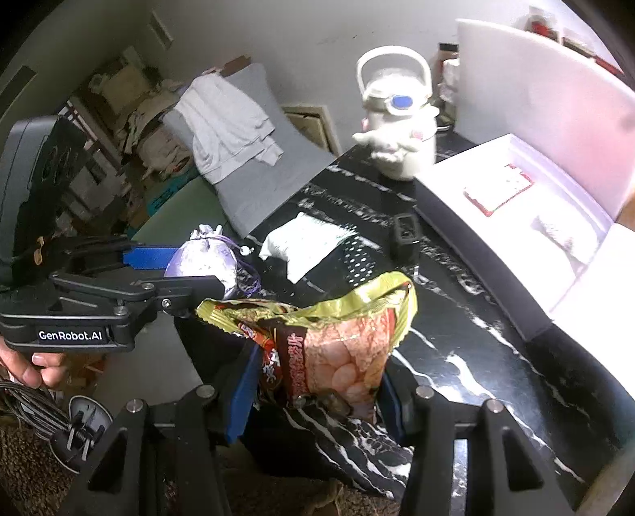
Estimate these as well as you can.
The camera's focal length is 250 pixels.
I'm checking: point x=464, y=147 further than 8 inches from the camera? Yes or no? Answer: yes
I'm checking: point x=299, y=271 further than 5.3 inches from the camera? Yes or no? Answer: yes
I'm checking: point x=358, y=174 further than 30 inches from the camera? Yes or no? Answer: no
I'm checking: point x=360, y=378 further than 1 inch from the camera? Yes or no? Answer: yes
